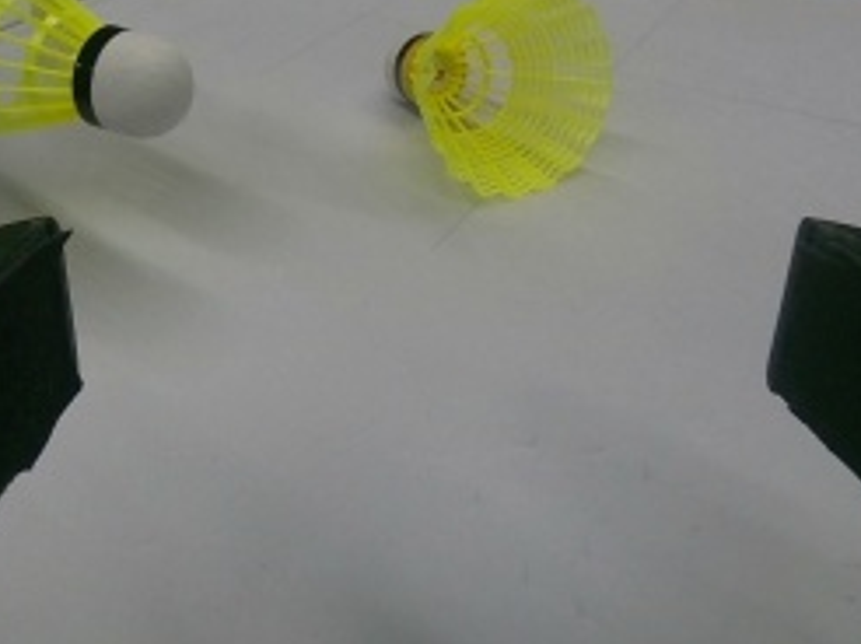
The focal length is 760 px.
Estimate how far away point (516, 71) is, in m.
0.249
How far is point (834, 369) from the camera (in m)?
0.083
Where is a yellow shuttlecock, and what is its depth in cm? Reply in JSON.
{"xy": [502, 78], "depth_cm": 25.8}
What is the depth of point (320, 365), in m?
0.184
